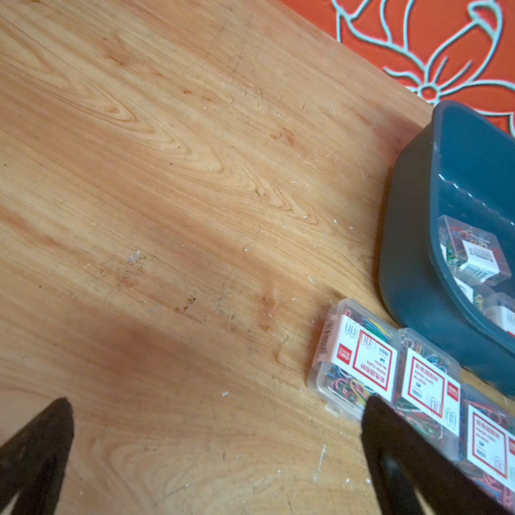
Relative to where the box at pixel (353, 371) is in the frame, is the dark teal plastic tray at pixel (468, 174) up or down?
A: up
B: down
A: up

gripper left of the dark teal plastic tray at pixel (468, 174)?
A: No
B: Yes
B: Yes

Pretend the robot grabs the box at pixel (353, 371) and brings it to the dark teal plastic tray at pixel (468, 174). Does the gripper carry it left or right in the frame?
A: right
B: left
A: right

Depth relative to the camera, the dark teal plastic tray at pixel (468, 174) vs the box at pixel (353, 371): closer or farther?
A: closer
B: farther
B: farther

